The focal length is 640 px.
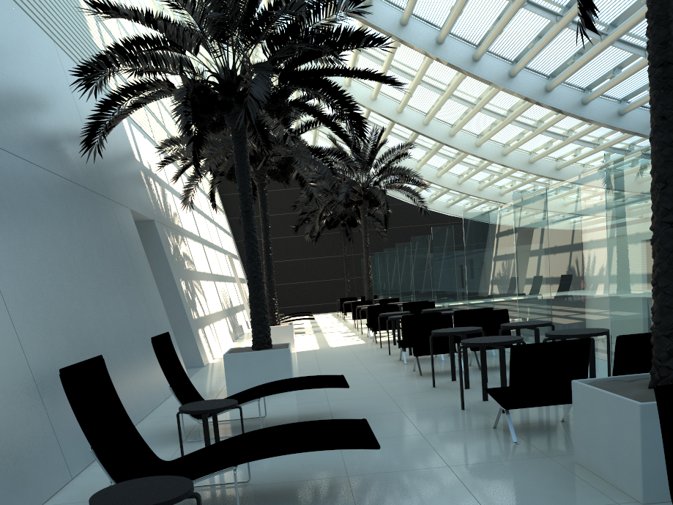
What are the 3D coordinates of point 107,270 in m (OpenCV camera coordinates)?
(-3.20, 0.25, 8.96)

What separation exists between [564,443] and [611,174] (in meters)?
2.95

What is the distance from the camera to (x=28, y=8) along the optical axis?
991cm

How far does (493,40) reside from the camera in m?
15.2

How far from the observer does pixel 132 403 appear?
7.88 m

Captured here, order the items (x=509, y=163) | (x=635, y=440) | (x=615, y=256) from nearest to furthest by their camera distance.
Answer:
(x=635, y=440) < (x=615, y=256) < (x=509, y=163)

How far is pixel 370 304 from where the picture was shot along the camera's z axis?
21.7m

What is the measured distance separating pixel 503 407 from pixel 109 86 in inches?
451

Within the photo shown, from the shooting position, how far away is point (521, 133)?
2116 cm

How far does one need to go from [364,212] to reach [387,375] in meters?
13.7

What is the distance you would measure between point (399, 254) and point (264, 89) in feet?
42.8

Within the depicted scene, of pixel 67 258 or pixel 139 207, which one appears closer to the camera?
pixel 67 258

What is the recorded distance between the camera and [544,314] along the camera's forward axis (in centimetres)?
963

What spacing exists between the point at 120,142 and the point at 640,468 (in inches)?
458

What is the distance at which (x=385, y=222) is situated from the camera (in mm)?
25125

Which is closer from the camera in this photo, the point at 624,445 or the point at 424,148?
the point at 624,445

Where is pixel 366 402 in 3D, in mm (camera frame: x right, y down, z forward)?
(389, 1902, 8018)

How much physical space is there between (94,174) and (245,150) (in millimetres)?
2384

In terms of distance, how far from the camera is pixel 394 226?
115 ft

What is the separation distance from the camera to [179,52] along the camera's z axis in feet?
32.3

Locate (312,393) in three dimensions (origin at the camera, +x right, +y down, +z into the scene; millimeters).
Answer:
(-345, 2012, 8974)

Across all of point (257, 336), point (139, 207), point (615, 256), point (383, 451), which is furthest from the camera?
point (139, 207)
